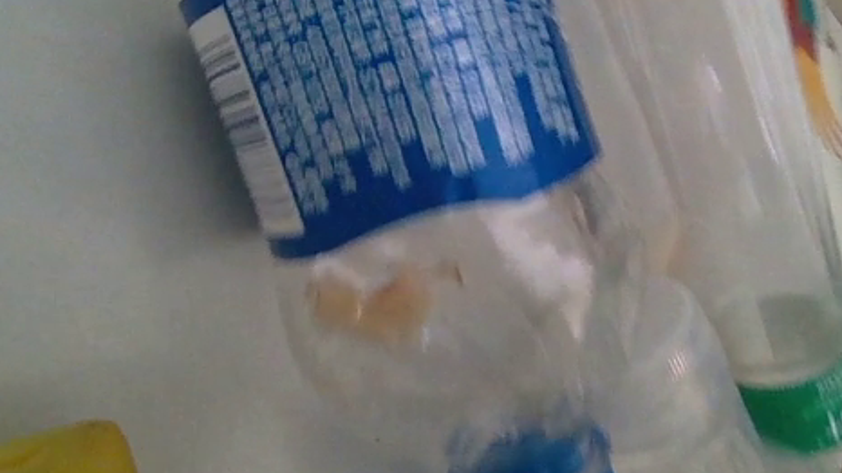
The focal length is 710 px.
Question: Working left-to-right across the frame, which of the blue-label bottle @ (385, 67) and the green-cap bottle @ (745, 121) gets handled last, the blue-label bottle @ (385, 67) or the green-cap bottle @ (745, 121)?
Answer: The green-cap bottle.

Question: Going left to right through the image, is the blue-label bottle @ (385, 67) the first of the blue-label bottle @ (385, 67) and the green-cap bottle @ (745, 121) you would count?
Answer: Yes.

Question: Pulled directly away from the camera, would the blue-label bottle @ (385, 67) lead the way ahead of the green-cap bottle @ (745, 121)?
Answer: No.

